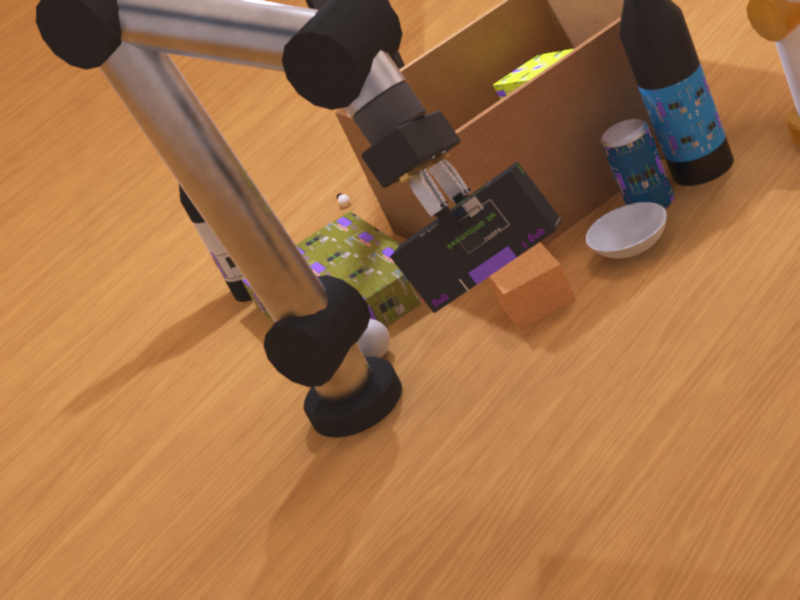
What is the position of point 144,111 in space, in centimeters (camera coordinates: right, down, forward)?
(-29.5, -21.7, 176.5)

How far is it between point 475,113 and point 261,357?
20.26 inches

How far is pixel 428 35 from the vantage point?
9.902 ft

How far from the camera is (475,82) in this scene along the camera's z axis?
2.36 meters

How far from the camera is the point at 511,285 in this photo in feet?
6.44

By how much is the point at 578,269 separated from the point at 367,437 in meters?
0.37

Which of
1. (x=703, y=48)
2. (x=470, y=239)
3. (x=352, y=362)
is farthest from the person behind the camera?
(x=703, y=48)

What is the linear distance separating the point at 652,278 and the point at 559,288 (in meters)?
0.12

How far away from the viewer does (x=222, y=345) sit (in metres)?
2.29

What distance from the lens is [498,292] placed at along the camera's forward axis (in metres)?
2.00

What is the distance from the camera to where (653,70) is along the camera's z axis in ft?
6.62

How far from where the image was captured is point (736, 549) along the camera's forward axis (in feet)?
4.89

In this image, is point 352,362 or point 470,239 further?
point 352,362

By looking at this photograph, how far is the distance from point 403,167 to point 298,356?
13.90 inches

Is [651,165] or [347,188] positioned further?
[347,188]

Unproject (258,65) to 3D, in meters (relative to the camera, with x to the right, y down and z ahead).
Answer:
(-0.158, -0.262, 1.712)

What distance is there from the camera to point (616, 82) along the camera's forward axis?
212.6 cm
